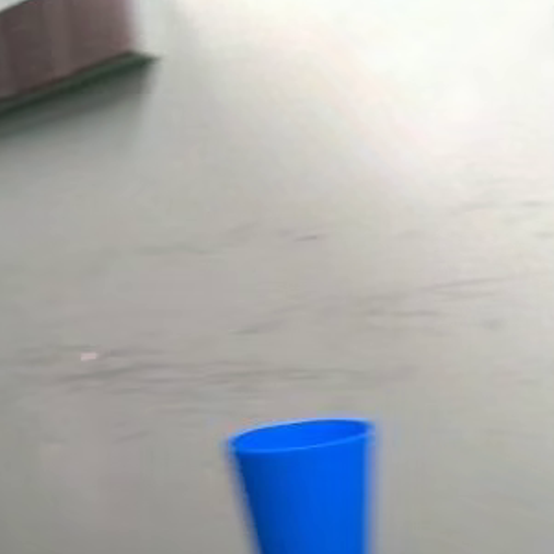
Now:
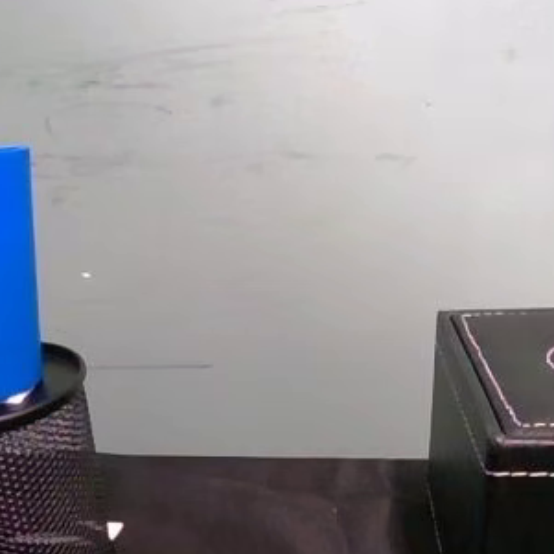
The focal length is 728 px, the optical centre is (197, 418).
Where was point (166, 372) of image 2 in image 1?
out of view
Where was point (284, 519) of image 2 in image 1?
out of view
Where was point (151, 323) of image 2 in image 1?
[422, 521]
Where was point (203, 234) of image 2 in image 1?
[476, 442]
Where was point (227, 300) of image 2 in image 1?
[500, 504]
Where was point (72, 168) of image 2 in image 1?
[353, 382]
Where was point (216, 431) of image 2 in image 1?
out of view
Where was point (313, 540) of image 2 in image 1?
out of view
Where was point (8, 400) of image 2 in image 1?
out of view
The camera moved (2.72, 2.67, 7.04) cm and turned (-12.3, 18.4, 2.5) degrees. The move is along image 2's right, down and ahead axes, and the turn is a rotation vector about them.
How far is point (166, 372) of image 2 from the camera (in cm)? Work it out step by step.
In image 1: out of view, so can't triangulate
Estimated depth ≈ 68.7 cm
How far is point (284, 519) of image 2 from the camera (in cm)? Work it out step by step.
In image 1: out of view, so can't triangulate
Estimated depth ≈ 34.1 cm
